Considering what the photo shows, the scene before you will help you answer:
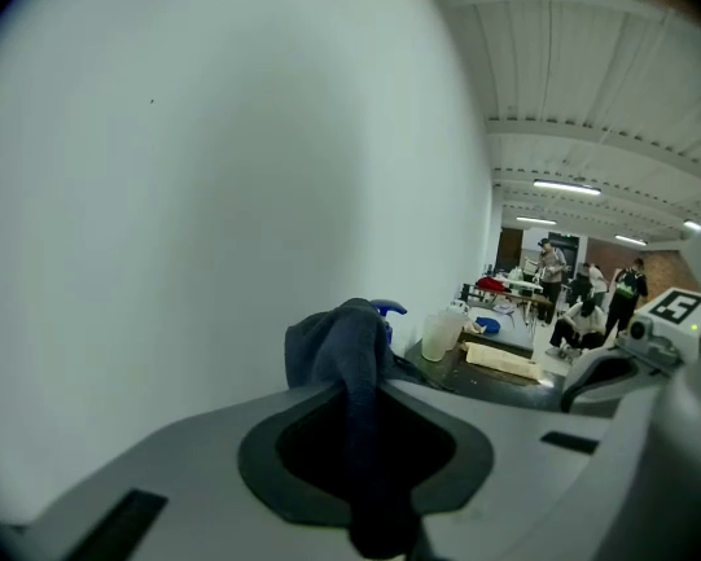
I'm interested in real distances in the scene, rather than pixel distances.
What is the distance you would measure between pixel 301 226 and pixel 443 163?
0.628 m

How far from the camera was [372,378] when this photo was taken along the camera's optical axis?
0.096m

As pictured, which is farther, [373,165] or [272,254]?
[373,165]

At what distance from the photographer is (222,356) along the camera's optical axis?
0.171m

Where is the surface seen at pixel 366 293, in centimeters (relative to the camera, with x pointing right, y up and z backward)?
(2.8, -2.4, -35.1)

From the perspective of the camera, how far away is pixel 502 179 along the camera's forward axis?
302.9 cm

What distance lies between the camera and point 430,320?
466 millimetres

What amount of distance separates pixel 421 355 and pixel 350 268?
13.32 inches

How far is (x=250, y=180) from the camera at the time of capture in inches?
6.40

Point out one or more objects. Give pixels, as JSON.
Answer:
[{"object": "cloth", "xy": [345, 346]}]

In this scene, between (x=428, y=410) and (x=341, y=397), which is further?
(x=341, y=397)

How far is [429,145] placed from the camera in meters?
0.466

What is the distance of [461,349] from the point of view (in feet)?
1.679

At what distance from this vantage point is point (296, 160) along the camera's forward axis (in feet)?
0.635

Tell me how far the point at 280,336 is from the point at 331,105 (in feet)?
0.995

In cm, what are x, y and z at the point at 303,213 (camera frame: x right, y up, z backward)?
(-5.5, 7.9, -21.9)

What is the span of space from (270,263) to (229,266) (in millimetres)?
43

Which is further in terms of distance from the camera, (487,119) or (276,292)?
(487,119)
